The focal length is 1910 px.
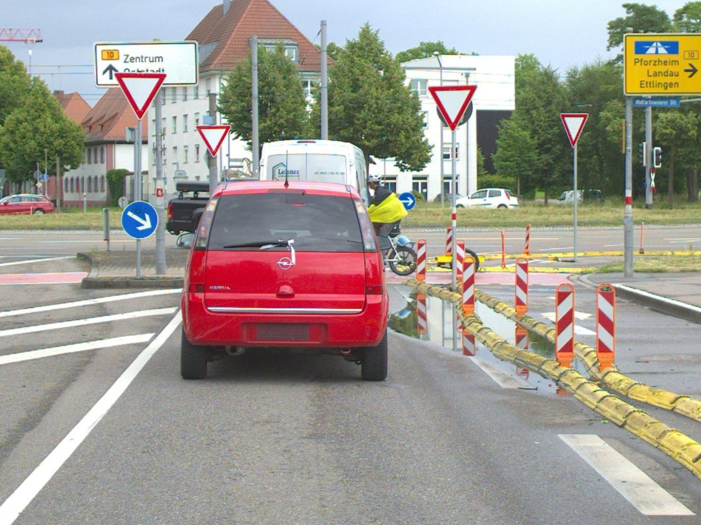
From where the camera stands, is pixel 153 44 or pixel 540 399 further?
pixel 153 44

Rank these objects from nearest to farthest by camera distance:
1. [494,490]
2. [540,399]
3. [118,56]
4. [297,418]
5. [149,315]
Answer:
1. [494,490]
2. [297,418]
3. [540,399]
4. [149,315]
5. [118,56]

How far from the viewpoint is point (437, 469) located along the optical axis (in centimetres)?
1048

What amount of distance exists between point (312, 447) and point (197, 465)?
97 centimetres

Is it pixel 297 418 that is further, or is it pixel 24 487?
pixel 297 418

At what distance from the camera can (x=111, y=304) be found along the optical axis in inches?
992

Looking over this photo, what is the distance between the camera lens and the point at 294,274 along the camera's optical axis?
14.9 m

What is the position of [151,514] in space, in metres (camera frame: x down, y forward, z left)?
(1.18, 9.01, 0.94)

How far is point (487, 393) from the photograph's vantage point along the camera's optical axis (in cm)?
1454

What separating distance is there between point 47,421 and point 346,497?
3.55 m

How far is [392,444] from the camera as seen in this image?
11.4 metres

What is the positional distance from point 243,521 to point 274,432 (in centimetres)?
321

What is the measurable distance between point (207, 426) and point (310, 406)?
4.32ft

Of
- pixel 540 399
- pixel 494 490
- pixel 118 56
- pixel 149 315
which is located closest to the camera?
pixel 494 490

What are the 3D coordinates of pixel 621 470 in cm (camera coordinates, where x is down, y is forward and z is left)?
(114, 1048, -149)

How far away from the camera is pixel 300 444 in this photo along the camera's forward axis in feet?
37.6

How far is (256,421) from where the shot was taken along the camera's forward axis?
41.2 ft

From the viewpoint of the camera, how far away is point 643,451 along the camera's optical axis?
11229mm

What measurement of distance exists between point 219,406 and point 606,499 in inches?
172

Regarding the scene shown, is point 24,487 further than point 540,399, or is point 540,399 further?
point 540,399

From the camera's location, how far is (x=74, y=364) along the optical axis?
1650 centimetres

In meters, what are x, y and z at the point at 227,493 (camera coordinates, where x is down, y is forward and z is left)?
(1.15, 9.58, 0.61)

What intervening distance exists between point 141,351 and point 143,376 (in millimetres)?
2277
